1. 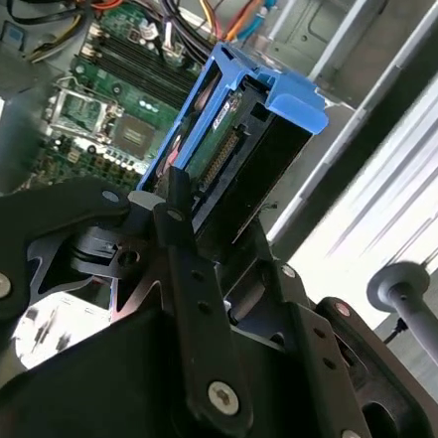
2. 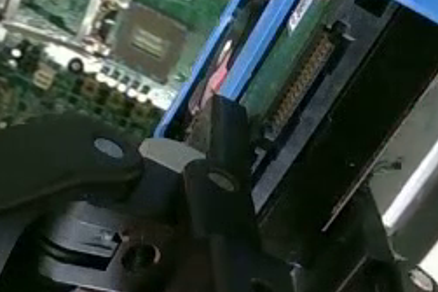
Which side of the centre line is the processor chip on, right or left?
Left

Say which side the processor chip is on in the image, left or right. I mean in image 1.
Left

